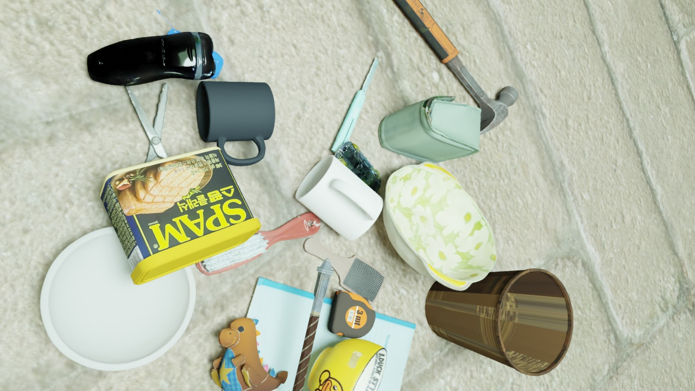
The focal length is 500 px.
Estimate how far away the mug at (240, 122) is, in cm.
59.8
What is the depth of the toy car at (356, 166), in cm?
69.7
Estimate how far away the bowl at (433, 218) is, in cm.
70.0
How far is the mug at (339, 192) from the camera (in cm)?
63.9
